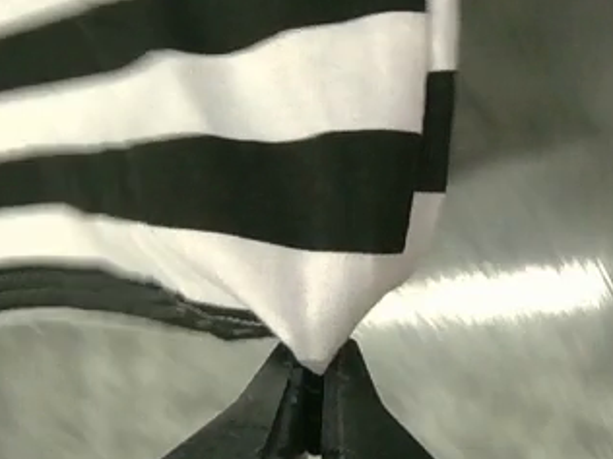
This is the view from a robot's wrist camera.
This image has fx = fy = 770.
Report the depth value at the point at 451,159. (Unit: inches)
8.2 inches
Report the depth value at the point at 225,121. (Unit: inches)
8.2 inches
Report the depth value at the point at 129,57. (Unit: inches)
8.9 inches
Report the depth value at the point at 569,355. (Unit: inches)
8.1 inches
Report the depth value at the point at 127,68. (Unit: inches)
8.9 inches
Report the depth value at the point at 208,88. (Unit: inches)
8.3 inches
Range to the point at 352,119 (inches)?
7.1 inches
